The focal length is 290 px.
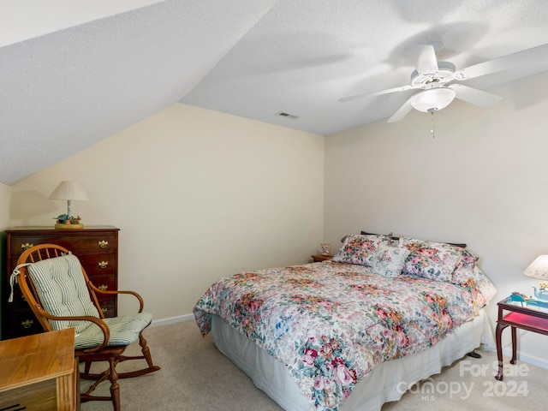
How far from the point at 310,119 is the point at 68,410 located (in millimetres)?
3581

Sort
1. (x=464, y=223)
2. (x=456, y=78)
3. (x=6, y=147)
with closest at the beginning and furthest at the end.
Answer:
(x=6, y=147), (x=456, y=78), (x=464, y=223)

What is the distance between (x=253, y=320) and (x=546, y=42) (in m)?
2.90

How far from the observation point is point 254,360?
2178 millimetres

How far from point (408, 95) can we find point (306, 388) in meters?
2.83

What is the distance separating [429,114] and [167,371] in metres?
3.65

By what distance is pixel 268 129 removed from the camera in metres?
4.10

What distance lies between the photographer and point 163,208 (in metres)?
3.32

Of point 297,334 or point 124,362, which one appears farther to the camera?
point 124,362

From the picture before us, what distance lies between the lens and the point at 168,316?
133 inches

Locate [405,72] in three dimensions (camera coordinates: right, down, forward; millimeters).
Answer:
(1131, -1146, 2523)

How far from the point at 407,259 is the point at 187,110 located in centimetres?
293

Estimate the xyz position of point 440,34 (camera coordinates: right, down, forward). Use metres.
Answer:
(1.14, -1.17, 2.00)

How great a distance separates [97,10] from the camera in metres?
0.81

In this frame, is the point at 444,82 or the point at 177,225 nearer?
the point at 444,82

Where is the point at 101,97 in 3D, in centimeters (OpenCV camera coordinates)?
(-95, -59, 161)

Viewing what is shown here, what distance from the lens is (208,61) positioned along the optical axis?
2.10 meters

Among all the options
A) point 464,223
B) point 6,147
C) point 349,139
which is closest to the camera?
point 6,147

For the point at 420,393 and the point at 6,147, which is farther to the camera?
the point at 420,393

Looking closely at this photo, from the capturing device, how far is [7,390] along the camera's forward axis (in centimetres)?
103

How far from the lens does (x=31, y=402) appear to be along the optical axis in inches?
42.6

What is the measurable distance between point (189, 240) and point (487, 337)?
10.5 feet

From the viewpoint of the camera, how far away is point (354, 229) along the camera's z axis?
4.14 m
